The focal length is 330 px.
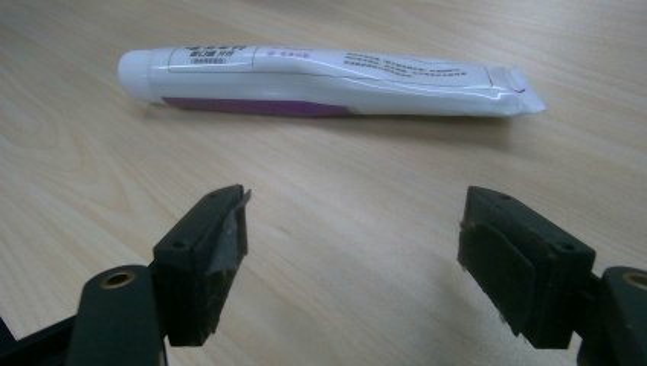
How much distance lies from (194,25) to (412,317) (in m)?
0.23

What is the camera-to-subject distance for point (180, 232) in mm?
70

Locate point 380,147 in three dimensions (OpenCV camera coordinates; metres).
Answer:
(0.027, -0.017, 0.156)

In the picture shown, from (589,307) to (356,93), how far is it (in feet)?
0.37

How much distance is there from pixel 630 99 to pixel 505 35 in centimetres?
6.6

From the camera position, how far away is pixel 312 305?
0.405 feet

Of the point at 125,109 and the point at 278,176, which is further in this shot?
the point at 125,109

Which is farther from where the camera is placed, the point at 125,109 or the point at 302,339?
the point at 125,109

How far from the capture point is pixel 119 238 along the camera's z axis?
151mm

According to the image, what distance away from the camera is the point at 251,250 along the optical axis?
138 mm

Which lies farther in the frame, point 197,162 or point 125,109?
point 125,109

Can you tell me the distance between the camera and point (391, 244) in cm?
13.1

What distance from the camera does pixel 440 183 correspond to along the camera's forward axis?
0.464ft

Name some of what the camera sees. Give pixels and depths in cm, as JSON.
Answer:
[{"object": "toothpaste tube", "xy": [328, 80], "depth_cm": 14.9}]

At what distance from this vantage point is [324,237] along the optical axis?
0.449ft

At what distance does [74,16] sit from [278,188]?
25.2 centimetres

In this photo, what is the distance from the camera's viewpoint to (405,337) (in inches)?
4.47

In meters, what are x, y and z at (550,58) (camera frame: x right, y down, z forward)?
(0.116, -0.063, 0.168)
